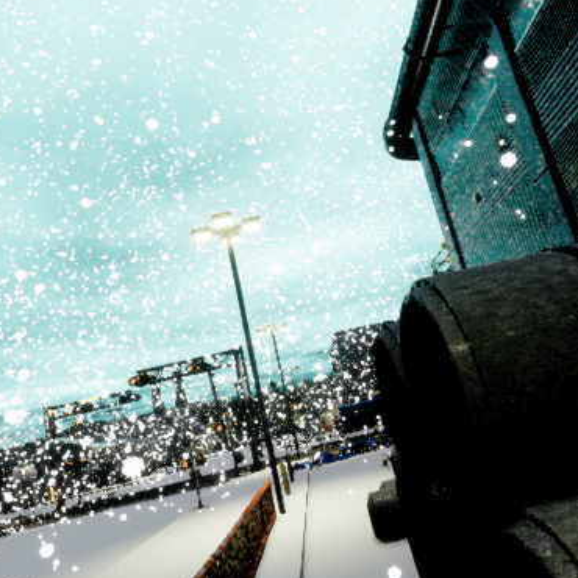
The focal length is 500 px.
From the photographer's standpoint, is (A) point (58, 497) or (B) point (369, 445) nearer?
(B) point (369, 445)

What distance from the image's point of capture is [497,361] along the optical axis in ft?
10.6

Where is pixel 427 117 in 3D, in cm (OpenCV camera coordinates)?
(593, -726, 2117)

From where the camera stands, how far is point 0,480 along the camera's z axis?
34.2m

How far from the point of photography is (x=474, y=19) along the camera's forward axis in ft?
50.4

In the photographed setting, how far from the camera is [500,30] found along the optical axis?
13636 mm

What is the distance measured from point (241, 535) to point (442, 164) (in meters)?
16.8

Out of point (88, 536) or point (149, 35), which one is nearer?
point (149, 35)

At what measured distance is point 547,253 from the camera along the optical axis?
401 centimetres

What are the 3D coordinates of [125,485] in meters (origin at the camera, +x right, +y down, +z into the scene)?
(-20.59, 25.00, 64.17)

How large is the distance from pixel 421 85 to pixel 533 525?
17878 millimetres

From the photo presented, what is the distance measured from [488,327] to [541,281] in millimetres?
618

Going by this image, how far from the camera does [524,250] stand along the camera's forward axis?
49.7ft

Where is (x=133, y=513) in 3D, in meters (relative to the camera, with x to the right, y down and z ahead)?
(-8.96, 13.06, 29.27)

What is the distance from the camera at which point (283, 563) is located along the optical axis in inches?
391

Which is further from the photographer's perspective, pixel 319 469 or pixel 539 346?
pixel 319 469

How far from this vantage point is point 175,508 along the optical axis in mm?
26557

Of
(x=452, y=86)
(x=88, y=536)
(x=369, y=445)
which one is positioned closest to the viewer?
(x=452, y=86)

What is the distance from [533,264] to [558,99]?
409 inches

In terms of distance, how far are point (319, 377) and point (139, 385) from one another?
27113 millimetres

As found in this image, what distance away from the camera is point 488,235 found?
57.5 feet

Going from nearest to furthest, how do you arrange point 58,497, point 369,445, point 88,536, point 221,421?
point 88,536 → point 369,445 → point 221,421 → point 58,497

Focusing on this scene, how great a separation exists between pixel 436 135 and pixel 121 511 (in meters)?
28.9
